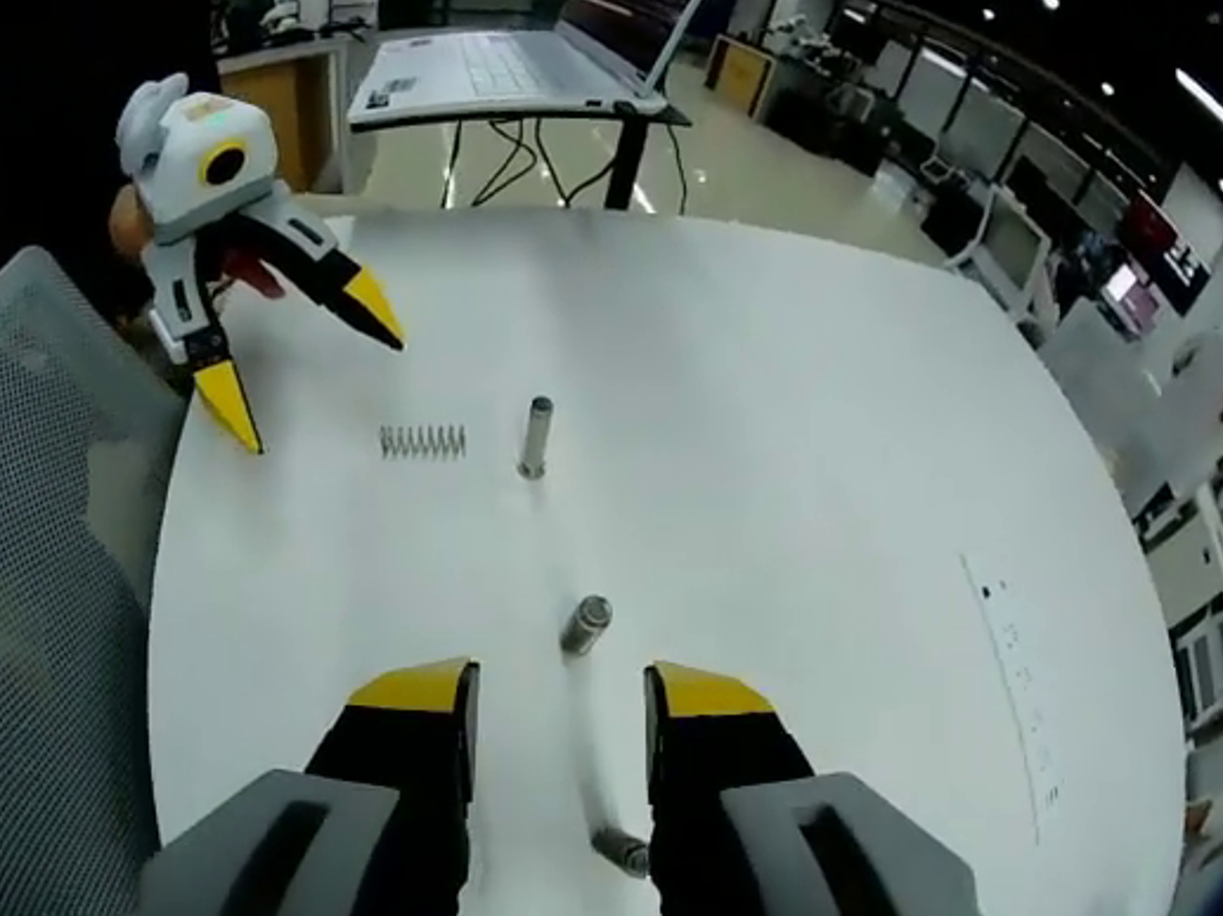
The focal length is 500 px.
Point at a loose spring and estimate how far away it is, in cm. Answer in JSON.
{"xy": [422, 441], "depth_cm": 29.9}
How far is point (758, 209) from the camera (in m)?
2.419
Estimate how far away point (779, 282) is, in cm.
48.0
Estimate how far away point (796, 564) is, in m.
0.286
